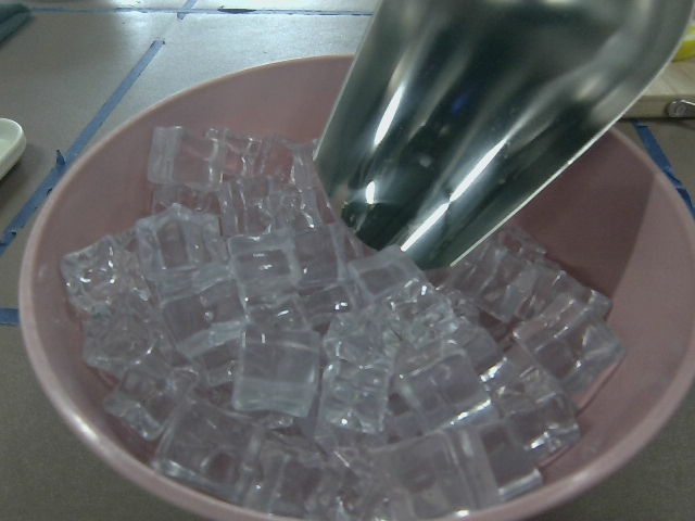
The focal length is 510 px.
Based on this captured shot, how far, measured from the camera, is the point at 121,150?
0.19 m

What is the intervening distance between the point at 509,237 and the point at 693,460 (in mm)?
115

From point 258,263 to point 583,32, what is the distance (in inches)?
5.29

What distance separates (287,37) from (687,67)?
33.7cm

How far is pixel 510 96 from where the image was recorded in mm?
180

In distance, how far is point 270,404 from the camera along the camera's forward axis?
0.492 feet

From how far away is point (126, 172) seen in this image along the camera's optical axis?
0.632 ft

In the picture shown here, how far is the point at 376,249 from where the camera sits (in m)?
0.20

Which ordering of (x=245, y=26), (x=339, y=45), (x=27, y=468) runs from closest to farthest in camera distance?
(x=27, y=468) → (x=339, y=45) → (x=245, y=26)

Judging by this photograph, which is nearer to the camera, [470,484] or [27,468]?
[470,484]

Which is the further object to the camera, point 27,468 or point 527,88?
point 27,468

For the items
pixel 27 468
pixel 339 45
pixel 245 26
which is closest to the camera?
pixel 27 468

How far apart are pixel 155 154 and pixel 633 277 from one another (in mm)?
185

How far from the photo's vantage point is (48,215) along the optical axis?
159 millimetres

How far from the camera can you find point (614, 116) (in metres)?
0.17

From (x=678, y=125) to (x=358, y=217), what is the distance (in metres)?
0.29

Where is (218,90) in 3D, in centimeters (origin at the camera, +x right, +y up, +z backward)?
(-5.6, 7.4, -21.7)

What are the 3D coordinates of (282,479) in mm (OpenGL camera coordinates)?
(-18, -59, -138)

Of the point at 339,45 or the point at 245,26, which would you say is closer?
the point at 339,45

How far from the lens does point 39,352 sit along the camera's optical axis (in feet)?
0.41

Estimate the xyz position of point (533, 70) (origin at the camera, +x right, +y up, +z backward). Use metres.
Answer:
(0.064, 0.067, -0.175)

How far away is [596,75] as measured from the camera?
170mm

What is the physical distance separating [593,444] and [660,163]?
0.869ft
